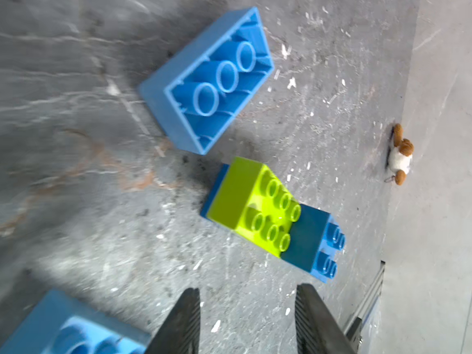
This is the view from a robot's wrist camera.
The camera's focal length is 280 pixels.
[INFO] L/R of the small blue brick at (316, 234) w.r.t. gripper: right
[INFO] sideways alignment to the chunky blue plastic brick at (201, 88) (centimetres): left 2
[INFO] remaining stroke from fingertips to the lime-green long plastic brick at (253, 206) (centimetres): 4
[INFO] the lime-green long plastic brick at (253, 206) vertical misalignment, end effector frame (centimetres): up 1
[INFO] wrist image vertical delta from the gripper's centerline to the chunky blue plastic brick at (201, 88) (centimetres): up 6
